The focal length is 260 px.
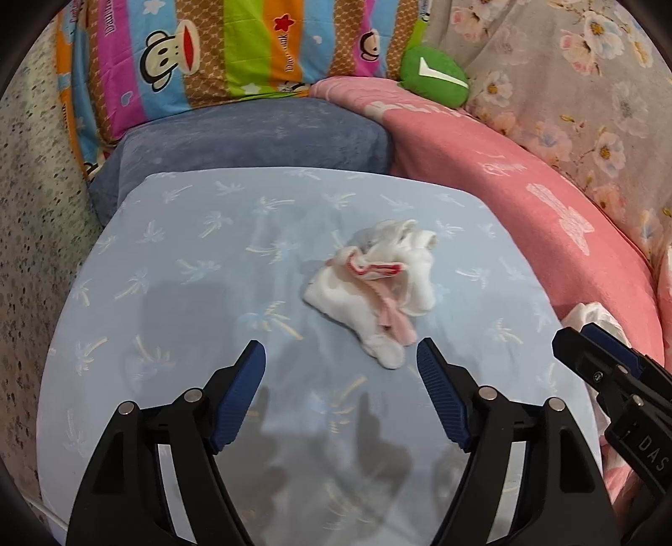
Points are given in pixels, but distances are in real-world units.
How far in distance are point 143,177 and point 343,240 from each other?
0.406 m

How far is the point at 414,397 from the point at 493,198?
467mm

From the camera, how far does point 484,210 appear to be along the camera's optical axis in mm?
434

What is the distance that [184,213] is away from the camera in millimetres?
296

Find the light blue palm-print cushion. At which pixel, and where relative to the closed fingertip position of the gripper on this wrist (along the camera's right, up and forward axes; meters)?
(189, 273), offset (-0.161, 0.036, 0.108)

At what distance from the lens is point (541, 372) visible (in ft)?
0.731

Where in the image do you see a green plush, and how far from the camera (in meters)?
[432, 76], 0.861 meters

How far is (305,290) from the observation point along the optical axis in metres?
0.236

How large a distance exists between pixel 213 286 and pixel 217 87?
0.720m

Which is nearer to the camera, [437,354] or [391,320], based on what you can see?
[437,354]

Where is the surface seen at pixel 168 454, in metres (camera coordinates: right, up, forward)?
(-0.133, -0.138, 0.127)

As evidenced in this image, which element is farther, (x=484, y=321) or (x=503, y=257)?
(x=503, y=257)

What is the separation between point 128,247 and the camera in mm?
246

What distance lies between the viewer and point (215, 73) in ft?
1.723

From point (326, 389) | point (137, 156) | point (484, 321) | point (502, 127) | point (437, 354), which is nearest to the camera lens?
point (437, 354)

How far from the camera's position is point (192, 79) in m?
0.490

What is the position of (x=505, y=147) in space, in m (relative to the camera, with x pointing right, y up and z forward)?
(0.575, 0.446, 0.694)

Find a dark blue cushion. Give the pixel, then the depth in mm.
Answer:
(252, 138), 481 mm

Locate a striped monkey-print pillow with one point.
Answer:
(210, 50)

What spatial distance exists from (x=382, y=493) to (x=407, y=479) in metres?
0.022

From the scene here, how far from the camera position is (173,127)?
0.484m
